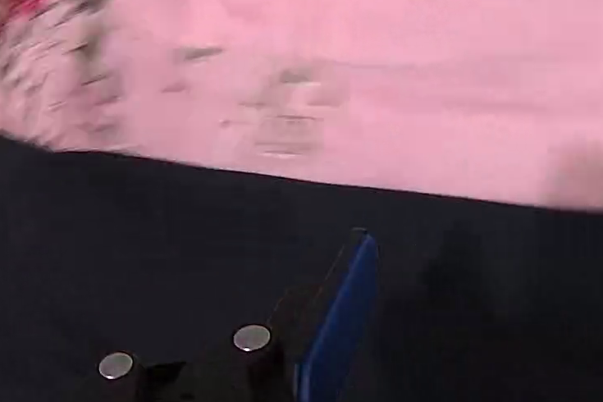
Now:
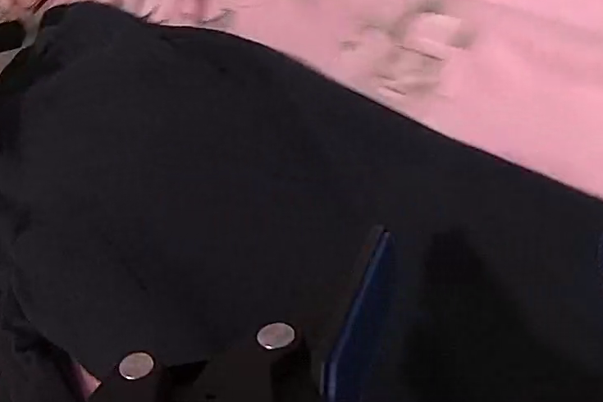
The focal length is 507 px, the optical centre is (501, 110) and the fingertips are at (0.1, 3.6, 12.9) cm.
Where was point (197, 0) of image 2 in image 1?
[84, 111]
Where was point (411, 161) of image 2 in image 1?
[311, 204]
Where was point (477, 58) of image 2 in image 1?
[347, 111]
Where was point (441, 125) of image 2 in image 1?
[327, 173]
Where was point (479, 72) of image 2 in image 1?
[351, 123]
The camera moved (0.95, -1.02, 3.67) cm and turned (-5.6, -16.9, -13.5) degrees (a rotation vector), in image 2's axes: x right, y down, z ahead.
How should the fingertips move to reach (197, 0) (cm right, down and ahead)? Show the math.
In image 1: (84, 111)
Lens distortion: too large to triangulate
Depth: about 23.5 cm
Right of the camera: about -16.6 cm
Down from the camera: about -6.0 cm
Offset = (right, down, depth) - fingertips = (-16.6, -6.0, 23.5) - (0.1, 3.6, 12.9) = (-16.7, -9.6, 10.6) cm
Would the fingertips close on that exact spot? no
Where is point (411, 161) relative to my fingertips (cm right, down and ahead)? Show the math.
In image 1: (311, 204)
Lens distortion: too large to triangulate
Depth: about 17.1 cm
Right of the camera = (x - centre x) * depth / focal length = (411 - 501) * 17.1 / 507 = -3.0 cm
Down from the camera = (y - centre y) * depth / focal length = (161 - 110) * 17.1 / 507 = 1.7 cm
Offset = (right, down, depth) - fingertips = (-3.0, 1.7, 17.1) - (0.1, 3.6, 12.9) = (-3.1, -1.9, 4.2) cm
Would the fingertips close on that exact spot? no
